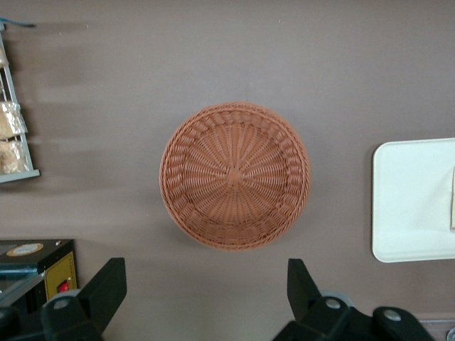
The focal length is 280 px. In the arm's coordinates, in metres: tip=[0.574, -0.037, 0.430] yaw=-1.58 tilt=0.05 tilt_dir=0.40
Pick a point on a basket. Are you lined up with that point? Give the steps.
Basket: pixel (234, 175)
Spot straight below the gripper: (226, 175)
Error right in the picture ≈ 0.015 m
Error up in the picture ≈ 0.000 m
Picture right, in the arm's axes = (cos(yaw), sin(yaw)) = (cos(-1.58), sin(-1.58)) = (-0.009, -1.000)
Picture up, in the arm's axes = (-sin(yaw), cos(yaw)) = (1.000, -0.009)
Move = error right · picture right + error up · picture up = 0.015 · (-0.009, -1.000) + 0.000 · (1.000, -0.009) = (0.000, -0.015) m
Target = tip + move = (0.574, -0.037) + (0.000, -0.015) = (0.574, -0.052) m
Distance to move = √(0.000² + (-0.015)²) = 0.015 m
Lined up (within 0.02 m)? 0.015 < 0.02, so yes
